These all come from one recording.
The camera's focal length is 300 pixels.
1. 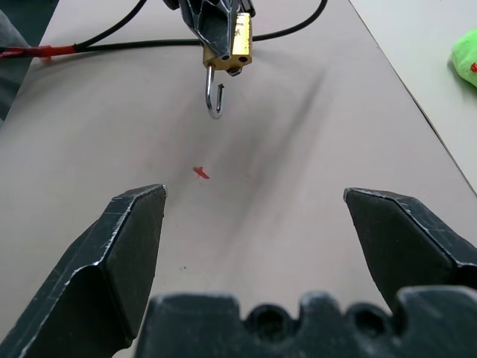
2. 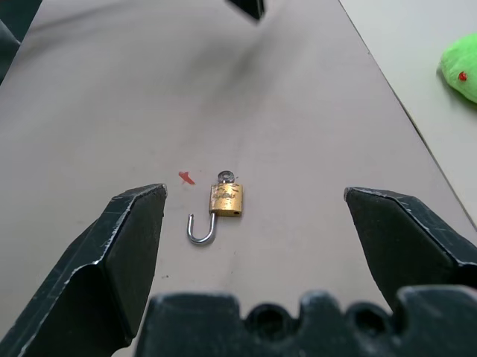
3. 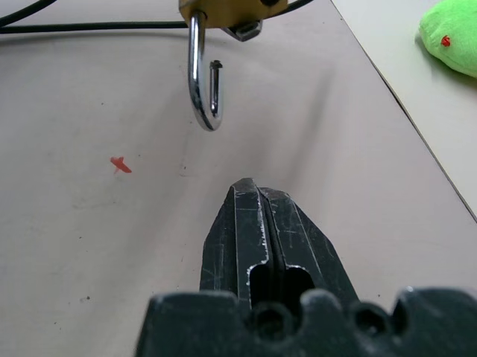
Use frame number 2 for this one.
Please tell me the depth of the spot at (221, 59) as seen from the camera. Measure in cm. Roughly 30.0 centimeters
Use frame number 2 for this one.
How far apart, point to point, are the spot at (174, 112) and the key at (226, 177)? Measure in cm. Roughly 8.0 centimeters
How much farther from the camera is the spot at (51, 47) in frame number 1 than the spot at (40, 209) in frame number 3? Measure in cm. 13.0 centimeters
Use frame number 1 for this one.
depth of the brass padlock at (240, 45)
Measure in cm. Roughly 15.2 centimeters
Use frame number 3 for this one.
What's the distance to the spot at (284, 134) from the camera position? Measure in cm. Roughly 20.5 centimeters
